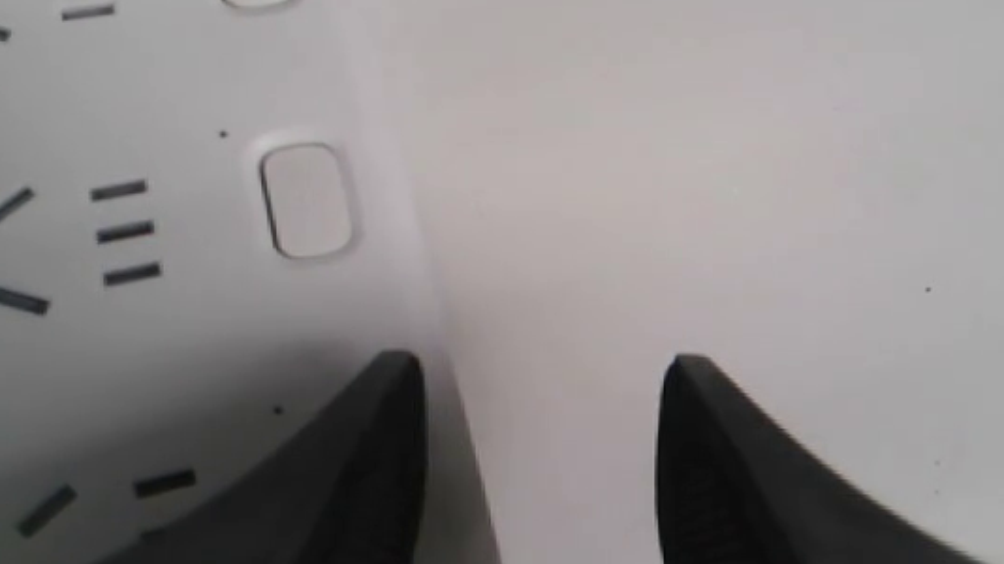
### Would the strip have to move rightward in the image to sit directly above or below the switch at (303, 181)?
Yes.

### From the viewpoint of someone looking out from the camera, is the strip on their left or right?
Left.

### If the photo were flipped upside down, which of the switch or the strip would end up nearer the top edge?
The strip.

